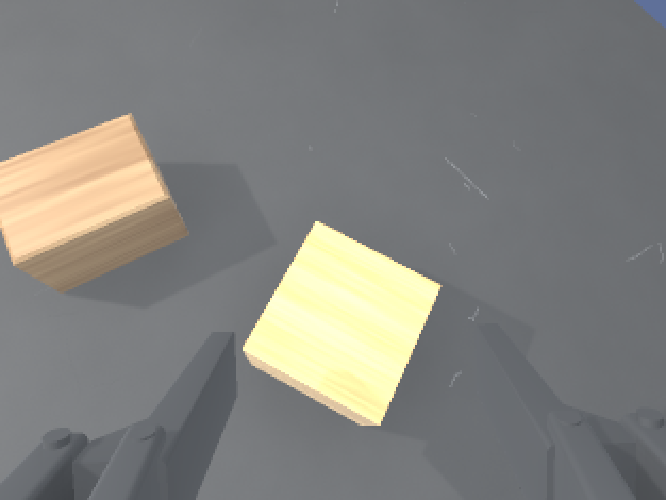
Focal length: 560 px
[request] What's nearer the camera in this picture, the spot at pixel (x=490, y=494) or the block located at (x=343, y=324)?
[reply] The block located at (x=343, y=324).
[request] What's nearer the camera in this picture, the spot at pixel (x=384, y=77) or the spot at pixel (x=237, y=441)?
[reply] The spot at pixel (x=237, y=441).
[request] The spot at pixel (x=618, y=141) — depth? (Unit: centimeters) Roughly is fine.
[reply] 29 cm.
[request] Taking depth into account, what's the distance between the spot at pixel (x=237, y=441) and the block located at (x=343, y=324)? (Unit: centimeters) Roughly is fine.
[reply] 7 cm.
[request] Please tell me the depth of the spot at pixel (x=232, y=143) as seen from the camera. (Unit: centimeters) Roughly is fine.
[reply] 27 cm.
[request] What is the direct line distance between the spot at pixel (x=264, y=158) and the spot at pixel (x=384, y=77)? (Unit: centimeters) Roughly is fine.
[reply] 8 cm.
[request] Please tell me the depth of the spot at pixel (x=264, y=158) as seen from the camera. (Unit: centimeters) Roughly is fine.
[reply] 27 cm.
